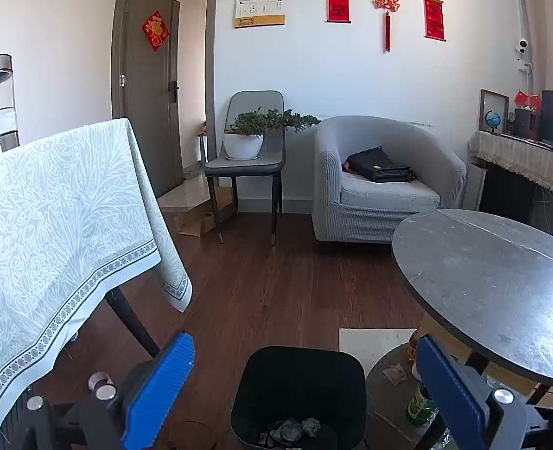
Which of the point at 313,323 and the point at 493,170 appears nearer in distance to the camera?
the point at 313,323

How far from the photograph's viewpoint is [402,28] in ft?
4.436

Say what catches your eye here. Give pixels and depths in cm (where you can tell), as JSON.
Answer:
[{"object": "green cloth", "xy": [26, 235]}, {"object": "tape roll", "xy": [96, 380], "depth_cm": 67.7}, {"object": "round grey table", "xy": [513, 299], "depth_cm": 25.0}, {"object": "crumpled scrap", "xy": [392, 371], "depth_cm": 59.2}, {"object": "plant", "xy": [250, 142], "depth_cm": 144.9}]

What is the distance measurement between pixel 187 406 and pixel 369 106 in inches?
69.62

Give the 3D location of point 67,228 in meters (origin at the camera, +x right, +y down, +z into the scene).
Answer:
(-0.312, -0.004, 0.341)

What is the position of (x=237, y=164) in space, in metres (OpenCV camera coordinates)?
(-0.198, -0.304, 1.411)

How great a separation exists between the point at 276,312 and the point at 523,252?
84.6 centimetres

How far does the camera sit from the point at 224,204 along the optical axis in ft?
6.192

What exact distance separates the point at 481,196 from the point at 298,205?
1.199 meters

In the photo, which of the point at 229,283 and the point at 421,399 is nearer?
the point at 421,399

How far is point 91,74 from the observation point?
4.969ft

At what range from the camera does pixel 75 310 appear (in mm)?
343

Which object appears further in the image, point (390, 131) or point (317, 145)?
point (390, 131)

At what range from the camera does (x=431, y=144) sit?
4.202 feet

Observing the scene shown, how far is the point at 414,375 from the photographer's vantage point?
56.4cm

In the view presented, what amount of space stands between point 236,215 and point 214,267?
0.651 meters

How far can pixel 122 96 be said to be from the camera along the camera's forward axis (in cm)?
186.4

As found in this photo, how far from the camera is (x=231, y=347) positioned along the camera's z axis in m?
0.873
